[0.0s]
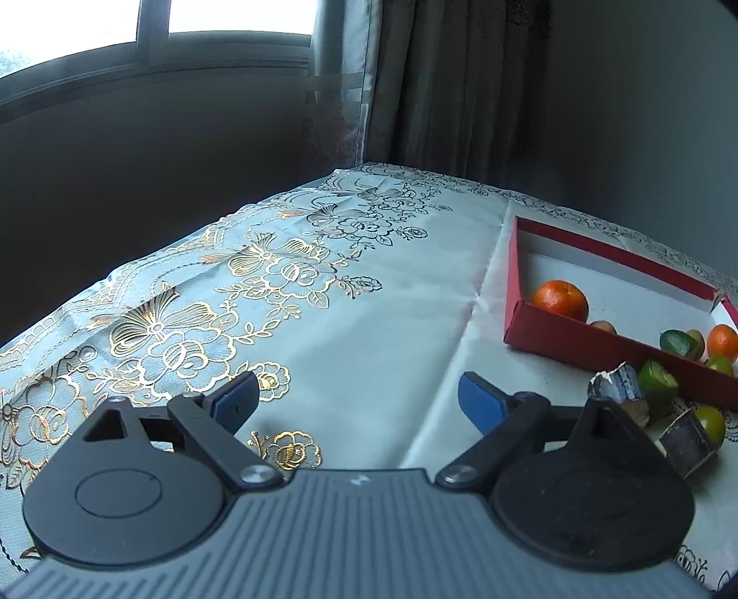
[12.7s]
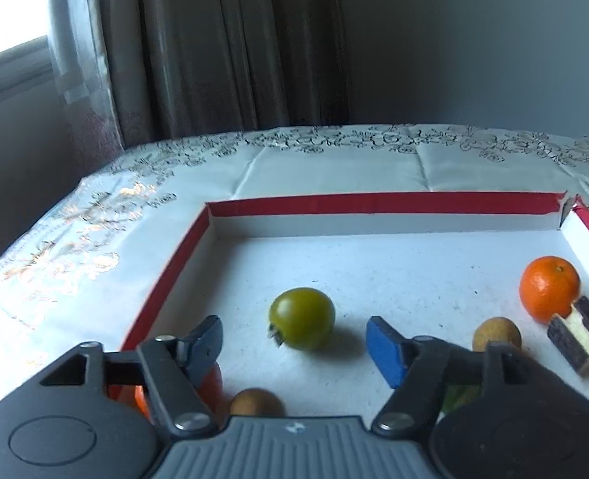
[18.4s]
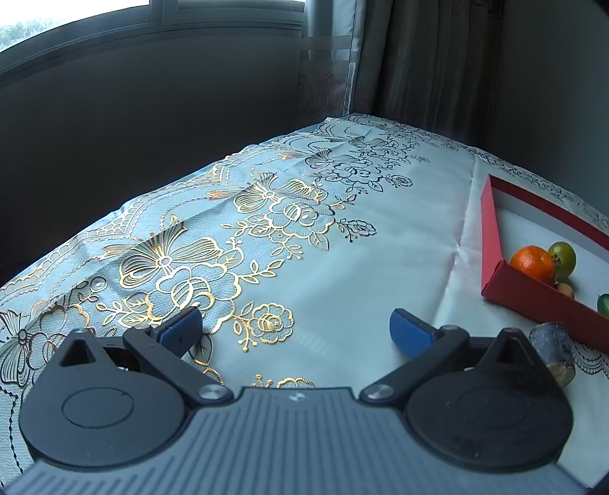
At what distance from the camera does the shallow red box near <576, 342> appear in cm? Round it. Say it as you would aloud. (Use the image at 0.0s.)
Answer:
Nineteen centimetres
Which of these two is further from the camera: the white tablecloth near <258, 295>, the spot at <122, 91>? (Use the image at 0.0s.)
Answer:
The spot at <122, 91>
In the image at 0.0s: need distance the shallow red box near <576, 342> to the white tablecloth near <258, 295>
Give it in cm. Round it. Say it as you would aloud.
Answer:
Twenty-two centimetres
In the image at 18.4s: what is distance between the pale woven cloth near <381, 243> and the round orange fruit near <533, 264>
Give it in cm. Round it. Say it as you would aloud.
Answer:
Thirteen centimetres
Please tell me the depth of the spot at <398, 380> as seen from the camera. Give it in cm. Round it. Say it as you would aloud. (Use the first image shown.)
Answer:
Eighteen centimetres
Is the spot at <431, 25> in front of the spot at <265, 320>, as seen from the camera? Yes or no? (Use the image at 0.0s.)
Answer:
No
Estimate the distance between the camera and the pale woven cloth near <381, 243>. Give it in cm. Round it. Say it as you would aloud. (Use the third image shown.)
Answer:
Twenty-two centimetres
